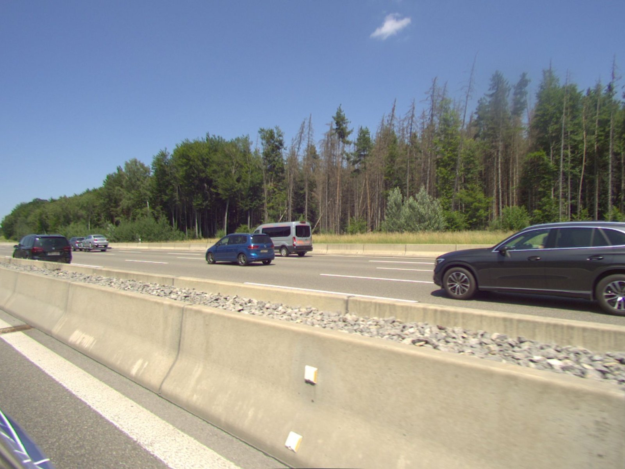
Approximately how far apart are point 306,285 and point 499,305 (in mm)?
5568

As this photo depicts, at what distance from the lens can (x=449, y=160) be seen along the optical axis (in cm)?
5346

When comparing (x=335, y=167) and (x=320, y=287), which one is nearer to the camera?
(x=320, y=287)

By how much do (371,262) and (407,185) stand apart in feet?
129

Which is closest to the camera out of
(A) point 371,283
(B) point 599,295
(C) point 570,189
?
(B) point 599,295

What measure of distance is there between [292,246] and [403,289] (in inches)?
324

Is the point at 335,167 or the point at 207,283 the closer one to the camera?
the point at 207,283

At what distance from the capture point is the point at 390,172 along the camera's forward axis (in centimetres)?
6192

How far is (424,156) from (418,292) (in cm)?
5939

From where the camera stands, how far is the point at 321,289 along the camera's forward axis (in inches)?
426

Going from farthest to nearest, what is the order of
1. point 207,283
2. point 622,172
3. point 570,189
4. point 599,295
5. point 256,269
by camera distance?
point 622,172 → point 570,189 → point 256,269 → point 207,283 → point 599,295

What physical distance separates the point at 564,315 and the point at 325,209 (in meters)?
64.0

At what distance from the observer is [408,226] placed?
4407cm

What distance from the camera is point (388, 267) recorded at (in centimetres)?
1851

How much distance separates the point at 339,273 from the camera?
15295mm

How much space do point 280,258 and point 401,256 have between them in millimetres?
11466

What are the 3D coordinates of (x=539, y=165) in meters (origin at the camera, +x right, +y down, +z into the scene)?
(31.00, -9.08, 52.62)

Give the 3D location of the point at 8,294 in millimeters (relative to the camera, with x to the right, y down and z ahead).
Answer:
(-6725, 1278, 8745)

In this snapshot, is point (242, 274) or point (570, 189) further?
point (570, 189)

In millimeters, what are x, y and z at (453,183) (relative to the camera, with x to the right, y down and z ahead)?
(19139, -6725, 52377)

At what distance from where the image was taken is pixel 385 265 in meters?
19.7

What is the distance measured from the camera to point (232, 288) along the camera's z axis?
37.4 feet

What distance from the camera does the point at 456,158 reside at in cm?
5119
